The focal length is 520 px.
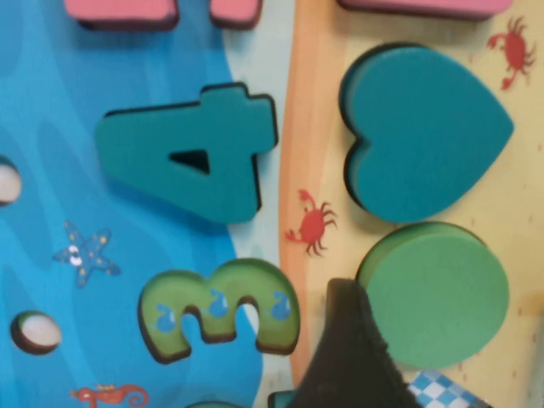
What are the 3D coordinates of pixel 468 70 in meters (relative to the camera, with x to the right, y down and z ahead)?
(0.041, -0.029, 0.109)

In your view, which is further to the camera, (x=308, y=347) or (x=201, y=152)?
(x=308, y=347)

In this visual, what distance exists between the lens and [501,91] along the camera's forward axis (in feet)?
0.363

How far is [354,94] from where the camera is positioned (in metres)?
0.104

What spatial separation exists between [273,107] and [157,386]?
76 millimetres

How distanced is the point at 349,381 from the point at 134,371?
0.251ft

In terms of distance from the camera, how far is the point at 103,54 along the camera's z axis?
0.107 meters

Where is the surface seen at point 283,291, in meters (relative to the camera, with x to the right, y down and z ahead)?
(0.002, 0.020, 0.125)

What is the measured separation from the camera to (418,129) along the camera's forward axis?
106mm

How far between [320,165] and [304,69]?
0.068 feet

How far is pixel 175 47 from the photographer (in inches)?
4.20

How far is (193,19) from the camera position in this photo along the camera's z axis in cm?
10.5

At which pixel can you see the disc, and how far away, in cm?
(433, 293), 11.6 cm

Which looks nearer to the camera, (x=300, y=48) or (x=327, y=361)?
(x=327, y=361)

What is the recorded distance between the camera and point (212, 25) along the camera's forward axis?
105 mm

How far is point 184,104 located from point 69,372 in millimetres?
74

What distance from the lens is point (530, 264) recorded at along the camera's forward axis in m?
0.123
